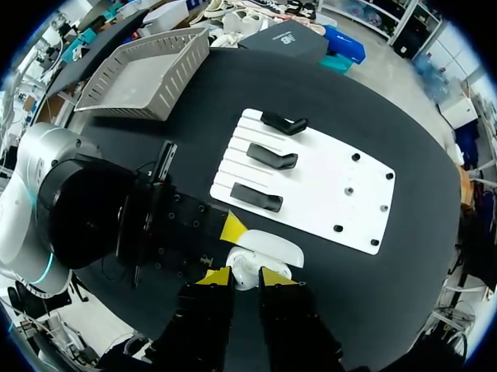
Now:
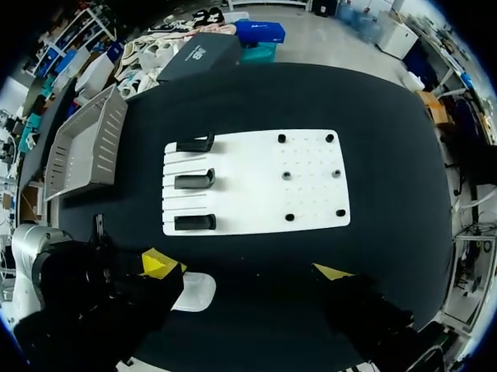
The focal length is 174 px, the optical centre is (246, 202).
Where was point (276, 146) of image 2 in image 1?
[349, 162]
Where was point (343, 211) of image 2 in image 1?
[377, 242]
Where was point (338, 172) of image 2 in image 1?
[386, 208]
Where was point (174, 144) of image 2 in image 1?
[258, 112]
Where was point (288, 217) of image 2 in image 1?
[336, 228]
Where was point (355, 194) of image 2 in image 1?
[389, 232]
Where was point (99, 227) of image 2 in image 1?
[167, 159]
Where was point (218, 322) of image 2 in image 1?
hidden
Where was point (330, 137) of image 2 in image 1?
[390, 175]
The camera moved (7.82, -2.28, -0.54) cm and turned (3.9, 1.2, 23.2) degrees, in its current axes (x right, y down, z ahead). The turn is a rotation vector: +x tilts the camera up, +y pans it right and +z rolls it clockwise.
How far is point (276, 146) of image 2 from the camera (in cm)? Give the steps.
Match in image 1: (349, 162)
Lens distortion: too large to triangulate
Depth ≈ 25.5 cm
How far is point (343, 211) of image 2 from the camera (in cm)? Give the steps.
Match in image 1: (377, 242)
Lens distortion: too large to triangulate
Depth ≈ 23.1 cm
